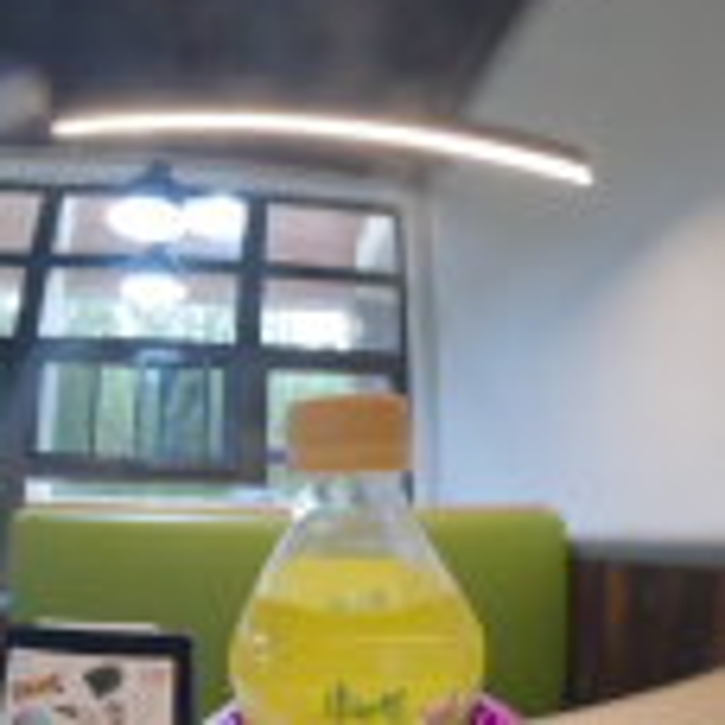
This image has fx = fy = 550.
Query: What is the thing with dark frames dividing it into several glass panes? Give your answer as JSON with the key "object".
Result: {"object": "window"}
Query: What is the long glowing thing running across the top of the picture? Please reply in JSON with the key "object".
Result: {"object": "linear ceiling light"}
Query: Please identify which of the spot at pixel (168, 289) and the bottle near (359, 683) is nearest the camera.
Result: The bottle near (359, 683).
Query: How far is the spot at pixel (162, 352) from where the picture was taken? Answer in m.
Result: 2.65 metres.
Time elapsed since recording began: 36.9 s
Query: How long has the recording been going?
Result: The recording has been going for 36.9 seconds.
Query: Please tell me the depth of the spot at pixel (670, 257) as seen from the camera. Answer in m.
Result: 1.24 metres.
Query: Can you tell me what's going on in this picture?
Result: A clear plastic bottle of yellow drink with an orange cap stands in front of a green padded seat, with a dark-framed window and bright lights behind it.
Query: What's the distance to the spot at pixel (613, 79) from the camera position? Answer in m.
Result: 1.43 metres.
